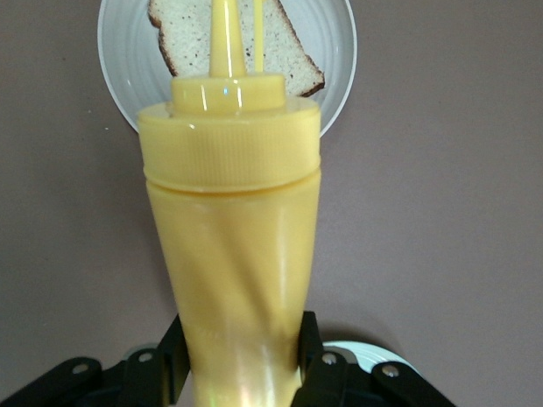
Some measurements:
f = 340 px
Query: Point to a bottle. If it isn't there, say absent.
Result: [234, 257]
Query: depth of the slice at [286, 56]
If it isn't there, say absent.
Result: About 27.9cm.
